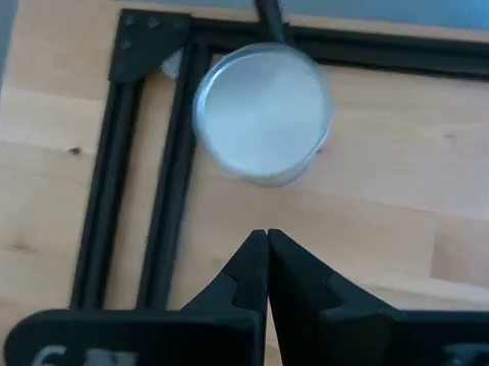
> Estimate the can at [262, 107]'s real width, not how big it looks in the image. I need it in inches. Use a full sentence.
The real width of the can at [262, 107] is roughly 2.8 inches.
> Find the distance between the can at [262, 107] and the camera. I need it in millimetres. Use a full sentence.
From the viewpoint of this photo, the can at [262, 107] is 169 millimetres away.
